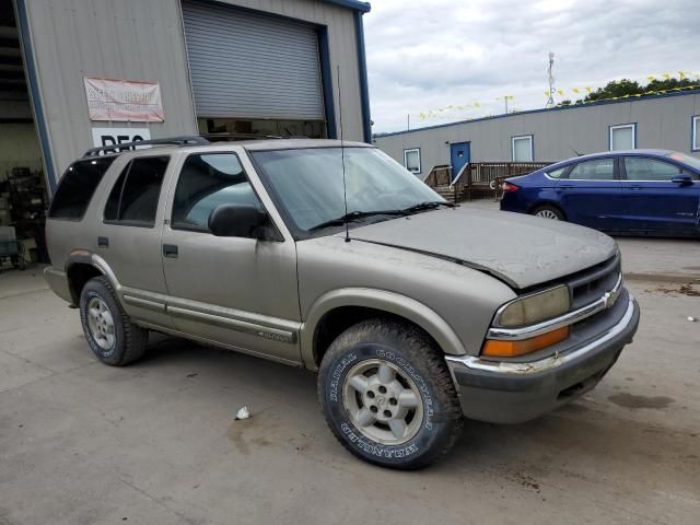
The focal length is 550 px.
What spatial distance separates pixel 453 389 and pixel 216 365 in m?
2.61

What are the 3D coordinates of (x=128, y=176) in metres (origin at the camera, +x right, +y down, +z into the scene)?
(-1.79, -0.69, 4.44)

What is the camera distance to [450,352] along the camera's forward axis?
8.48 feet

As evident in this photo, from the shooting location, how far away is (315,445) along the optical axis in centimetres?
324

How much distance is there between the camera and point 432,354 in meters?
2.69

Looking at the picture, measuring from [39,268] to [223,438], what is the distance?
30.8 ft

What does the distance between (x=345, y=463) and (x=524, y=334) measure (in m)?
1.26

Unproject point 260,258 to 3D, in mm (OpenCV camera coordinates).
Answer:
(-534, -23, 3289)

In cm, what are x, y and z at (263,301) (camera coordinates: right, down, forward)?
(-53, 24, 335)

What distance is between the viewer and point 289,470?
299cm

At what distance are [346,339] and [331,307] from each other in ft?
0.61

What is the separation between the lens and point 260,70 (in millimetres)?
11648

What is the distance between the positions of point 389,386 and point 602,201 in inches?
310

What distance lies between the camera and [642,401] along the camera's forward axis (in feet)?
11.6

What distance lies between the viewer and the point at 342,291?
2914 mm

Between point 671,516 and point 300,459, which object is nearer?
point 671,516

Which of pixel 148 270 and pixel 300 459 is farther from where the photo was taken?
pixel 148 270

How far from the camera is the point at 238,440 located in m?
3.36

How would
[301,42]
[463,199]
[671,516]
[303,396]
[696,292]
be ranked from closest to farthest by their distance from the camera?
[671,516] < [303,396] < [696,292] < [301,42] < [463,199]

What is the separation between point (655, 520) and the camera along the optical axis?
2414 millimetres

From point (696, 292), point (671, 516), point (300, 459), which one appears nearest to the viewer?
point (671, 516)

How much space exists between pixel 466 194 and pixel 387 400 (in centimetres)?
1735

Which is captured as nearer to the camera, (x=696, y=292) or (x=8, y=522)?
(x=8, y=522)
